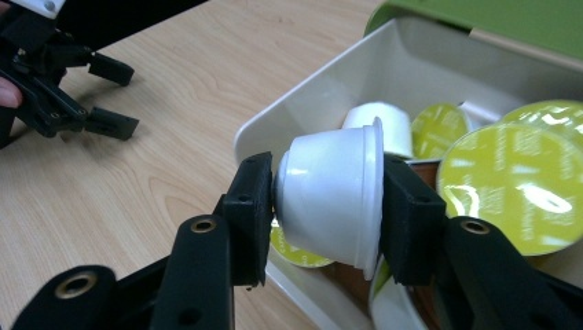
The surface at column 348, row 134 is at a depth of 9cm.
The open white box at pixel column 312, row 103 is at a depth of 16cm.
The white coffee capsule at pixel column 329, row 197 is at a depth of 8cm.
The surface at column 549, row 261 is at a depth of 12cm.
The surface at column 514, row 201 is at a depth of 12cm.
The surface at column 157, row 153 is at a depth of 28cm.
